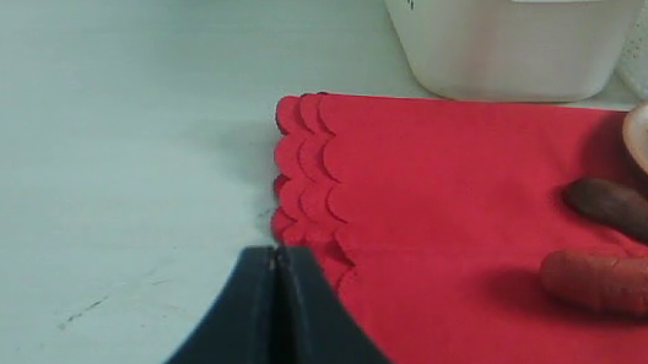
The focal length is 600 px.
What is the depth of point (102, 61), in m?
0.539
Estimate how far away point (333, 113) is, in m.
0.422
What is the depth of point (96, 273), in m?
0.342
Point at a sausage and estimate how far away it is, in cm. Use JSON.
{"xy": [630, 286], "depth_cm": 29.8}
